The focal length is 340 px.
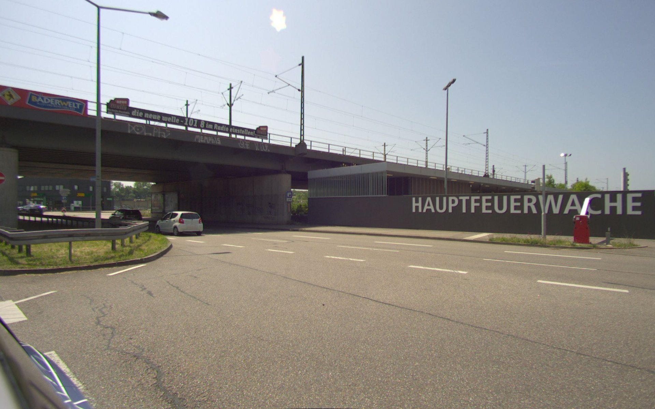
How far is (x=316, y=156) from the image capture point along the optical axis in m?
33.7

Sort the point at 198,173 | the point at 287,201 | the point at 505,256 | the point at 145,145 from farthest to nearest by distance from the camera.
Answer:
the point at 198,173, the point at 287,201, the point at 145,145, the point at 505,256

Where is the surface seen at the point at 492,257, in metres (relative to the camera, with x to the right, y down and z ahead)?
(5.88, 1.81, 11.80)

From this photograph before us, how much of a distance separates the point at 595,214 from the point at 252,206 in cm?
2754

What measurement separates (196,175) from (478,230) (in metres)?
28.8

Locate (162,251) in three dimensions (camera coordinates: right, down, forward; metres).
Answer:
(-5.34, 1.57, 11.39)

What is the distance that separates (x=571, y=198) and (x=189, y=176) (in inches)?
1308

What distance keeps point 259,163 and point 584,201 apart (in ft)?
79.6

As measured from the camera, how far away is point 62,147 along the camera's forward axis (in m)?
21.8

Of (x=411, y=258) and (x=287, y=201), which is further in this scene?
(x=287, y=201)

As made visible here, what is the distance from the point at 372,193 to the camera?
26.8m

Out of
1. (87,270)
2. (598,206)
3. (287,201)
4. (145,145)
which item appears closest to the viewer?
(87,270)

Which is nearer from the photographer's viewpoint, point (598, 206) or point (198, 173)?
point (598, 206)

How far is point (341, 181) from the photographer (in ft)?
94.6

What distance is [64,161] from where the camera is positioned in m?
25.7

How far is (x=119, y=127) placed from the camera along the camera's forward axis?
72.2 feet

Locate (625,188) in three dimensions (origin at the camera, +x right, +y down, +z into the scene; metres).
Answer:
(15.86, -0.73, 17.81)

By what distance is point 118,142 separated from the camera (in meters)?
23.9

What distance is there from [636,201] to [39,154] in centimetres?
3469

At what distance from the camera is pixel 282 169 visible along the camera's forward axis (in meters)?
33.4

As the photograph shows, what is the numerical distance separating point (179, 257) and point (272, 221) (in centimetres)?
2172

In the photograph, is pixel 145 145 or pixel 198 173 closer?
pixel 145 145

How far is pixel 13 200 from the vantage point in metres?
19.5
